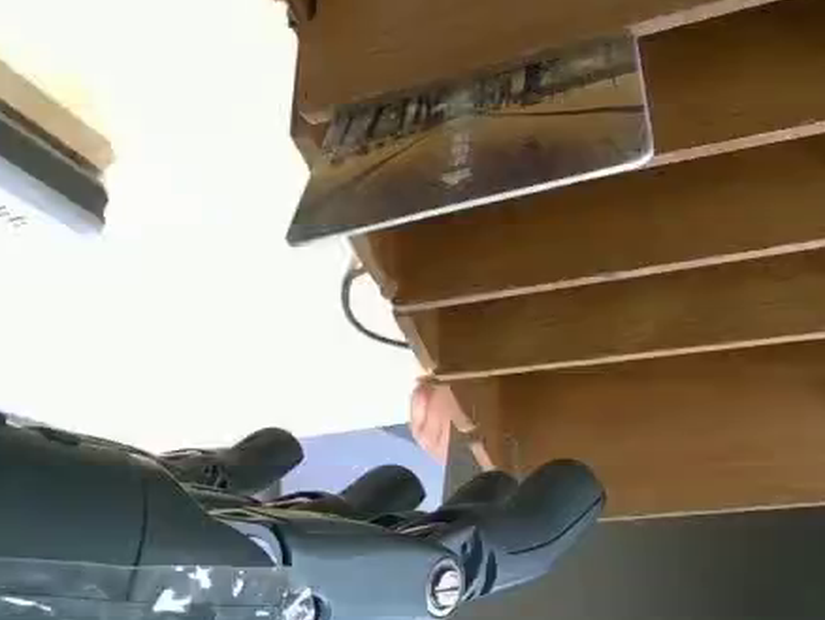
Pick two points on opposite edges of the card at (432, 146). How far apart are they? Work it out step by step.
Real span ≈ 5.5 cm
Opposite edges: (310, 177), (643, 93)
Apparent span = √((643 - 310)² + (177 - 93)²) = 343 px
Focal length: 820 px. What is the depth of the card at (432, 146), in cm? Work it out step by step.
Depth = focal length × real span / apparent span = 820 × 5.5 / 343 = 13.1 cm
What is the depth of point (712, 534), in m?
0.282
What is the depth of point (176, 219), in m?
0.363
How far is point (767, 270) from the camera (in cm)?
18.6
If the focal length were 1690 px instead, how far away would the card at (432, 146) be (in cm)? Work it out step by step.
Depth = focal length × real span / apparent span = 1690 × 5.5 / 343 = 27.1 cm
